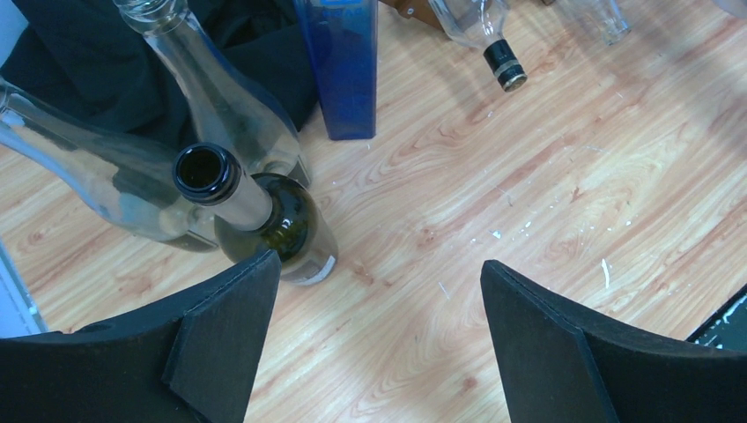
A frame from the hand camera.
The side offset from the fingertips to the square blue bottle located at (338, 21) works out to 3 centimetres left.
The black cloth located at (84, 63) lies roughly 41 centimetres from the fingertips.
Along the camera's viewing axis, the square blue bottle located at (338, 21) is 28 centimetres out.
The left-right offset of the dark green bottle located at (268, 216) with respect to the end effector is 7 centimetres left.
The forward distance from the fingertips along the tool axis to the dark green bottle located at (268, 216) is 7 centimetres.
